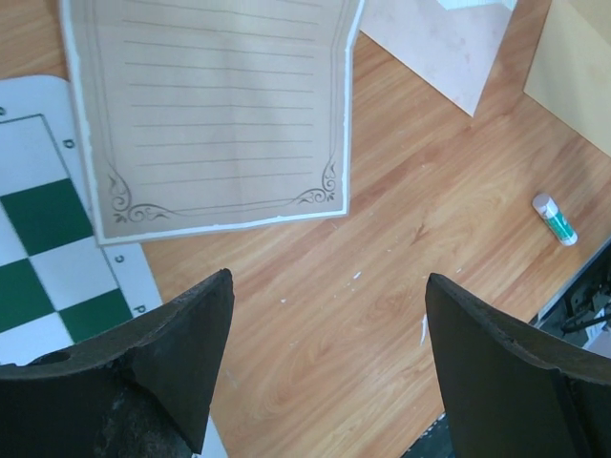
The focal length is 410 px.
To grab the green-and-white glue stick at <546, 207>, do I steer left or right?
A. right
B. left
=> A. right
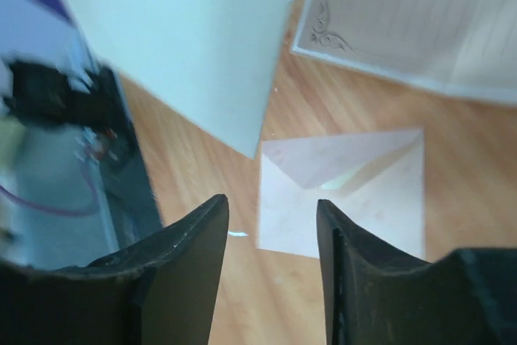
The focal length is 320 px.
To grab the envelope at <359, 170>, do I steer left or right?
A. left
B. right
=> B. right
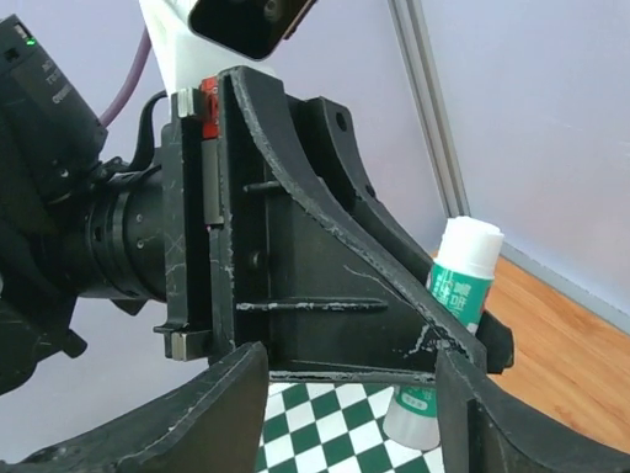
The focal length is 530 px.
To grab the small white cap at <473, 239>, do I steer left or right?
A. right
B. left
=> A. right
